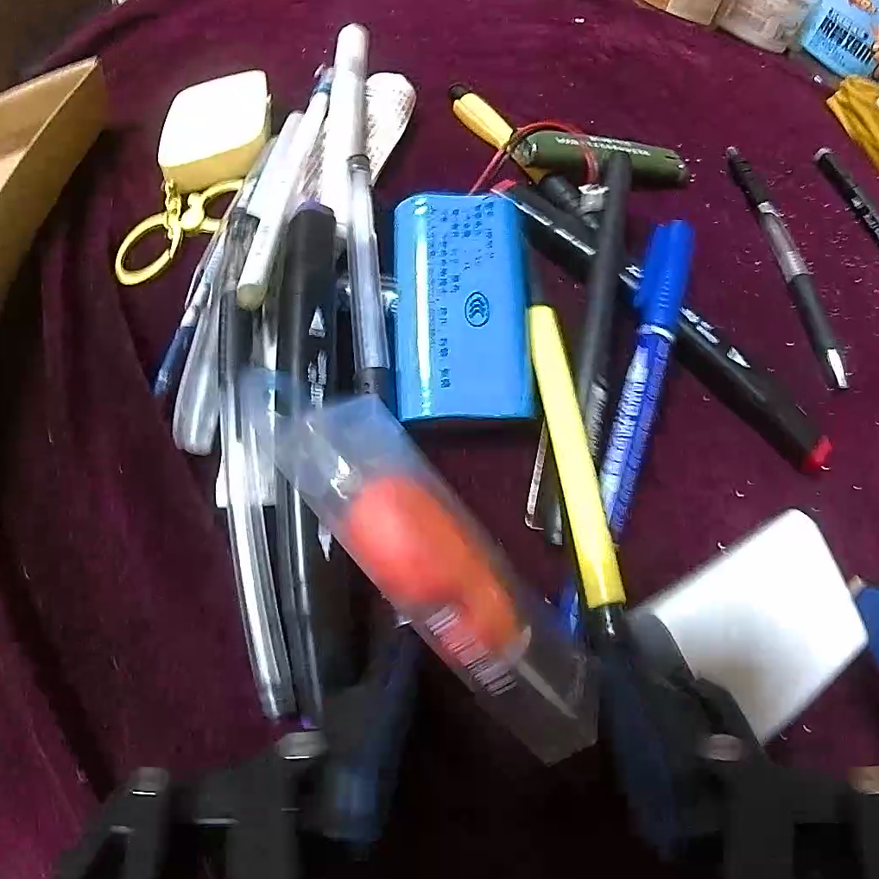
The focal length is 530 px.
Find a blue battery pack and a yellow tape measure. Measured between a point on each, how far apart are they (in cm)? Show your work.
Blue battery pack: pixel (461, 315), depth ≈ 12.9 cm
Yellow tape measure: pixel (215, 121), depth ≈ 14.8 cm
Offset across the image ≈ 15.1 cm
Depth offset = 14.8 - 12.9 = 1.9 cm
Total distance = sqrt(offset across the image^2 + depth offset^2) = sqrt(15.1^2 + 1.9^2) = 15.2 cm
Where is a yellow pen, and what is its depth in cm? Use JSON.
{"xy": [573, 462], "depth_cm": 12.6}
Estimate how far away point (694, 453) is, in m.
0.158
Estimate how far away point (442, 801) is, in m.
0.115
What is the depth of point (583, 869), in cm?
11.4
